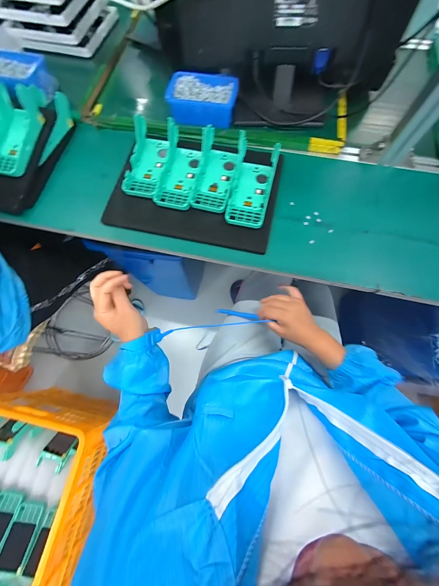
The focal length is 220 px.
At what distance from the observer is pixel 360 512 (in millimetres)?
178

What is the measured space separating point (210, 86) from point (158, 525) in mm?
730

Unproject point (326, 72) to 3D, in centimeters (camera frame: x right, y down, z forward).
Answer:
(22.6, -46.5, 46.0)

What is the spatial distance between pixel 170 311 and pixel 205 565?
105.6 cm

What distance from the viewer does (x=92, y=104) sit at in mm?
548

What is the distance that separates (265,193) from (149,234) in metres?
0.273

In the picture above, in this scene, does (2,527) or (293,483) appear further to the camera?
(2,527)

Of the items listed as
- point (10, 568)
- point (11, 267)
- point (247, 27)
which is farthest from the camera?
point (10, 568)

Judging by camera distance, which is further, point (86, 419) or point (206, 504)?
point (86, 419)

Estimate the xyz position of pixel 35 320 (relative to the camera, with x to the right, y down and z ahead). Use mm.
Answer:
(-503, 75, 595)

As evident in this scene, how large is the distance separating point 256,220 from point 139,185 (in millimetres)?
263

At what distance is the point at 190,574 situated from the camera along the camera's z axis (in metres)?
0.144

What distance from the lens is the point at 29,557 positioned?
0.619m

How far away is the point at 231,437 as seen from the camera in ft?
0.812

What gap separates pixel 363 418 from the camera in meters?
0.261

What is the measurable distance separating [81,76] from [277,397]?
94.9 centimetres

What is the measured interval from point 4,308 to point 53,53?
2.320 feet

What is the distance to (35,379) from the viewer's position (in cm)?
103.6

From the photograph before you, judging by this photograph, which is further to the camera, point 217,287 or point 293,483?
point 217,287

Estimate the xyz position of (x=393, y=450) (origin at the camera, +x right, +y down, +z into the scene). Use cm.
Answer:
(14.6, 13.1, 18.2)

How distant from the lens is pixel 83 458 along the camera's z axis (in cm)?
62.5

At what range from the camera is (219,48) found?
45.3cm

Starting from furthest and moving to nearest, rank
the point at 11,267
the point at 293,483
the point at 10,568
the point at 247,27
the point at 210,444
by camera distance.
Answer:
the point at 10,568 → the point at 11,267 → the point at 247,27 → the point at 210,444 → the point at 293,483
